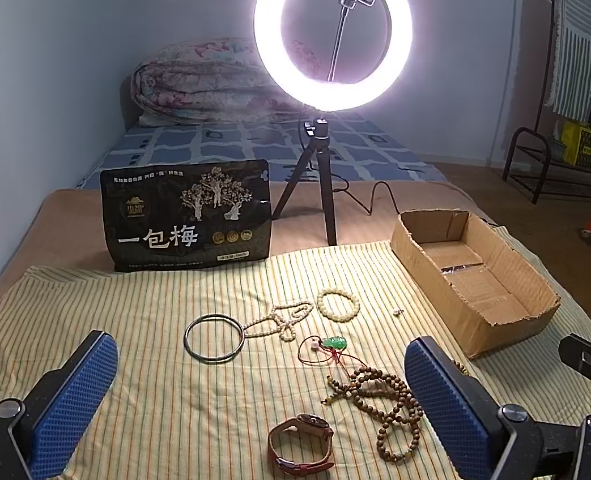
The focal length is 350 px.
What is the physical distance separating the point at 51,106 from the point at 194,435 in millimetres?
713

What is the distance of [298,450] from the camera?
0.280m

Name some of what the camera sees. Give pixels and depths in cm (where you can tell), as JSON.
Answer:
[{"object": "striped yellow cloth", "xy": [154, 446], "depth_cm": 26.2}, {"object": "black snack bag", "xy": [188, 214], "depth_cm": 46.4}, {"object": "cream bead bracelet", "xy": [337, 304]}, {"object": "open cardboard box", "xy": [477, 276], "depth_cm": 51.7}, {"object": "folded quilt", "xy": [211, 78], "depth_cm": 114.3}, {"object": "red-strapped watch", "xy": [301, 446], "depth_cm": 28.4}]

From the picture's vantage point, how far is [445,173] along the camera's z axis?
1.913m

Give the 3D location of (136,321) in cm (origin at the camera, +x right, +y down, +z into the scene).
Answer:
(-19.2, 10.0, 38.7)

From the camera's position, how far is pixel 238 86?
1186 mm

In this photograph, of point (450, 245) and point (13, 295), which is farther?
point (450, 245)

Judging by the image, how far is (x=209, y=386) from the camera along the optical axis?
328 mm

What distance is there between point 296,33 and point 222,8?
1.265ft

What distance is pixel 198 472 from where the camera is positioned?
0.818 feet

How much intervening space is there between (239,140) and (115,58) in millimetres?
539

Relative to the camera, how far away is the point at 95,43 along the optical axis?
77.8cm

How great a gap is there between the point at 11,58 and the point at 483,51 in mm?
2291

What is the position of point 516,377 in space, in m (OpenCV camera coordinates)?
(0.284, 0.171, 0.352)

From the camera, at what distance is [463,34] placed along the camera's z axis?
1642mm

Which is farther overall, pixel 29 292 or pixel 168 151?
pixel 168 151

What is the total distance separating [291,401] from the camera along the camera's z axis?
0.325 m
